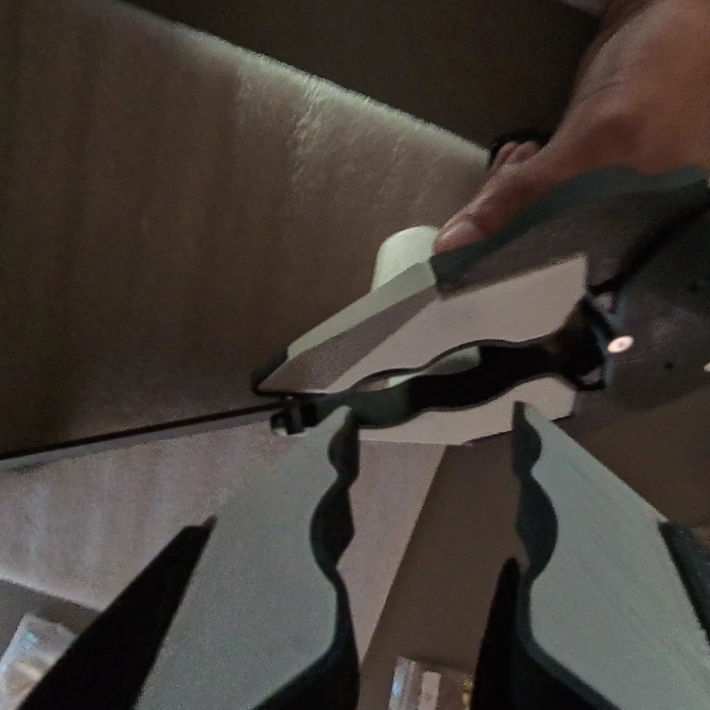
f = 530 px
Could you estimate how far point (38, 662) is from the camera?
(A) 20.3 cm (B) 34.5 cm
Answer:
(B)
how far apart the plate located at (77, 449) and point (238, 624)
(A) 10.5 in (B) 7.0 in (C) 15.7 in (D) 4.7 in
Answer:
(B)
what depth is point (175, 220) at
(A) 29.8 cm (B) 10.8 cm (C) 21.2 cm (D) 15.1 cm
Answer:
(A)
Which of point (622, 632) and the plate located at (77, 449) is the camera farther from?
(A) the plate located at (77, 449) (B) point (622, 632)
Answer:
(A)
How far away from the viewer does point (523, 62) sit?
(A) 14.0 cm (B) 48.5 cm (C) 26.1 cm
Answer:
(C)
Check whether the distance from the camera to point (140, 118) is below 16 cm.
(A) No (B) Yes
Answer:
(A)
